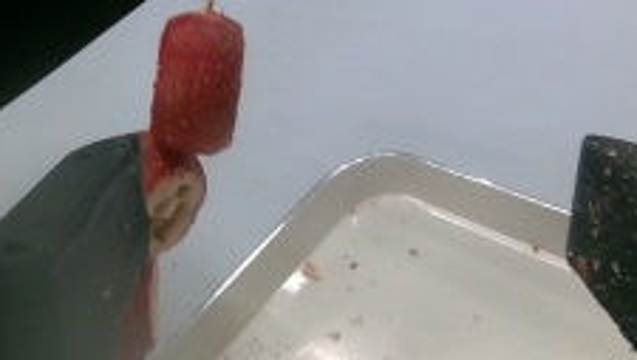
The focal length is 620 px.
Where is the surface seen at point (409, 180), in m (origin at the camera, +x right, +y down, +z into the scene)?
(0.037, 0.000, 0.253)

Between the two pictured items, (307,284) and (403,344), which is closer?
(403,344)

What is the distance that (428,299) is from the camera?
220 mm

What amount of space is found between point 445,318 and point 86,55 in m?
0.394

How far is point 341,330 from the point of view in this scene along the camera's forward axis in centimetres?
22.4

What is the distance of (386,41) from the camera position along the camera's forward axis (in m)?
0.348

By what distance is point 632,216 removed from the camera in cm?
8.5

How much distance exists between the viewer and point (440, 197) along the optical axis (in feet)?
0.801

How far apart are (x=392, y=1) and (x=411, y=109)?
0.109 m

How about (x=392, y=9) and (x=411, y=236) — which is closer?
(x=411, y=236)

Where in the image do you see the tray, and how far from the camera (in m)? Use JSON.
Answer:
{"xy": [369, 174], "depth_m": 0.259}

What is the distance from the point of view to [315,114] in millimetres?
324

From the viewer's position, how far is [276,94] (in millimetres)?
351

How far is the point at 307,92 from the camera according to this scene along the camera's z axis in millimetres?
340

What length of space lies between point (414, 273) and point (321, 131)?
10.7 cm

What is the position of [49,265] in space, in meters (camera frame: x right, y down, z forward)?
(-0.029, 0.009, 0.065)

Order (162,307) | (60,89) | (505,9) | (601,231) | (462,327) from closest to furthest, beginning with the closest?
(601,231) < (462,327) < (162,307) < (505,9) < (60,89)

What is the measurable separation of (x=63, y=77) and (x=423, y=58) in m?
0.302
